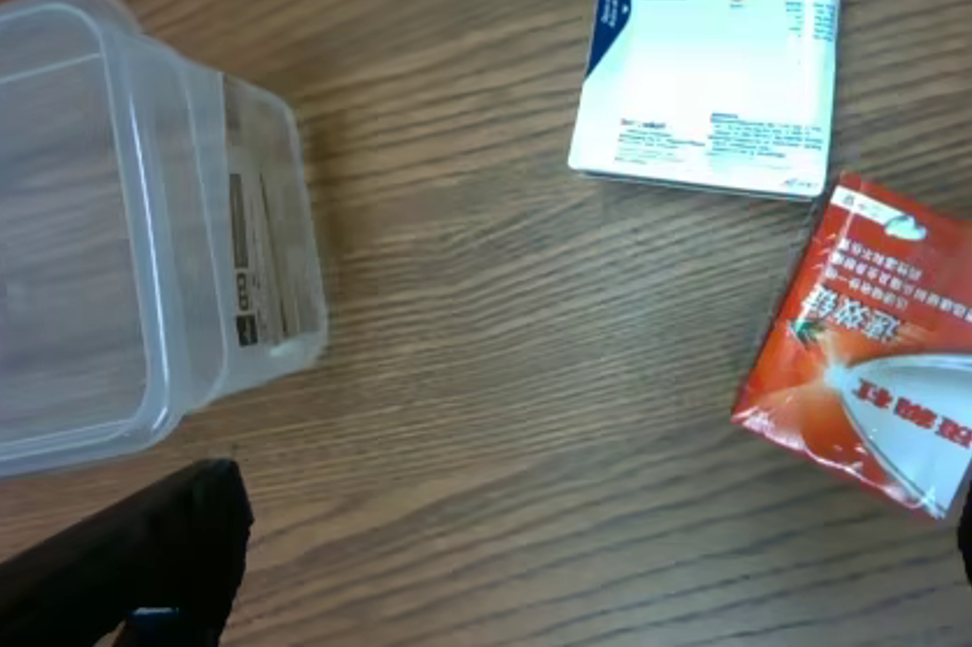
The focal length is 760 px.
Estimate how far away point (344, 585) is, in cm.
29.9
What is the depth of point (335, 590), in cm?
30.0
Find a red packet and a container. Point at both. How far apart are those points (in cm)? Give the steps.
Red packet: pixel (917, 297), depth ≈ 22.8 cm
Container: pixel (93, 284), depth ≈ 32.7 cm
Offset across the image ≈ 31.7 cm
Depth offset = 32.7 - 22.8 = 9.9 cm
Total distance = sqrt(offset across the image^2 + depth offset^2) = sqrt(31.7^2 + 9.9^2) = 33.2 cm
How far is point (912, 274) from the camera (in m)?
0.229
